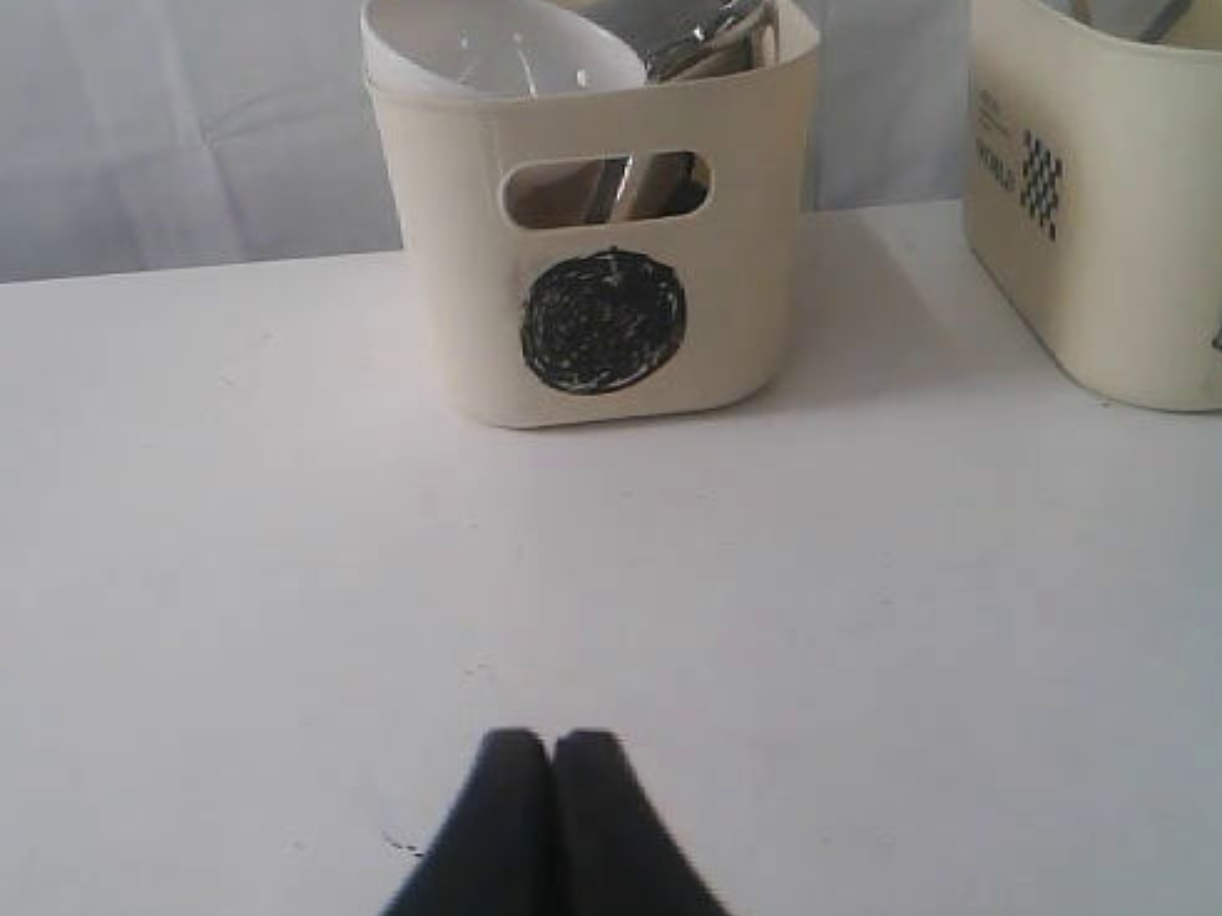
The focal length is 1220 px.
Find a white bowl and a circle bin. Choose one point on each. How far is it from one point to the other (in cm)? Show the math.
White bowl: at (446, 38), depth ≈ 50.0 cm
Circle bin: at (640, 317), depth ≈ 48.7 cm
Gap in the image plane ≈ 13.9 cm
Depth gap = 50.0 − 48.7 = 1.3 cm
Distance = √(gap in the image plane² + depth gap²) = √(13.9² + 1.3²) = 14.0 cm
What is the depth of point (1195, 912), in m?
0.301
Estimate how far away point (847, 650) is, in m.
0.392
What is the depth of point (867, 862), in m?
0.320
